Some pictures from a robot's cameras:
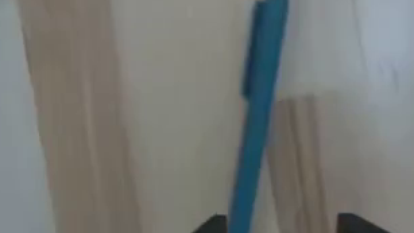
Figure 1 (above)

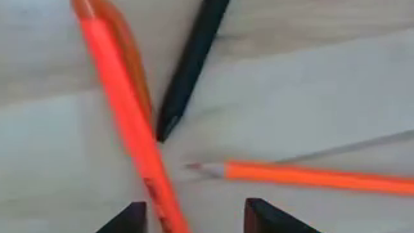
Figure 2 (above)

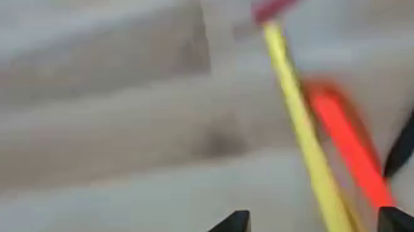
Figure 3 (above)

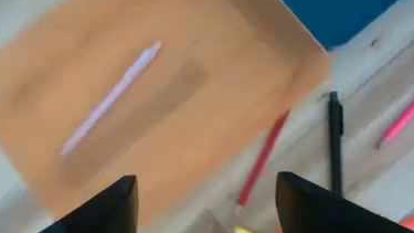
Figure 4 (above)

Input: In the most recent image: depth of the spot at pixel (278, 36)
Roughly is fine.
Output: 14 inches
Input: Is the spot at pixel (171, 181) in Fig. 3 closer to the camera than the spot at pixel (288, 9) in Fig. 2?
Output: no
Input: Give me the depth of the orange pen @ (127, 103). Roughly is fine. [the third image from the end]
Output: 6 inches
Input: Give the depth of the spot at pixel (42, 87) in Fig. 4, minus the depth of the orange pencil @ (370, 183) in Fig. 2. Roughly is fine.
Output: 6 inches
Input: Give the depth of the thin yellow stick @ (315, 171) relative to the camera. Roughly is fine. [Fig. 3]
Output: 7 inches
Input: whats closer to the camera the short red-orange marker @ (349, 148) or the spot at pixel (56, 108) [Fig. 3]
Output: the short red-orange marker @ (349, 148)
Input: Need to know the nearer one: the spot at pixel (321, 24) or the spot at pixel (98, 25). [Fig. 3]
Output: the spot at pixel (321, 24)
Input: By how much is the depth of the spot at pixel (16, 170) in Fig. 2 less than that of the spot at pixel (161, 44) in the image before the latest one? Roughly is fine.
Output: 3 inches
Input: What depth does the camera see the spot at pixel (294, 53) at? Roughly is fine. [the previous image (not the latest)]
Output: 8 inches
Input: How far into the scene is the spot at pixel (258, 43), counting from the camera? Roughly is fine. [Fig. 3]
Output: 8 inches
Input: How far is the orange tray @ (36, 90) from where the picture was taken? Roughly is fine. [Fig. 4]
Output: 13 inches
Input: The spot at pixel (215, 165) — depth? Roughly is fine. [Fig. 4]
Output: 14 inches
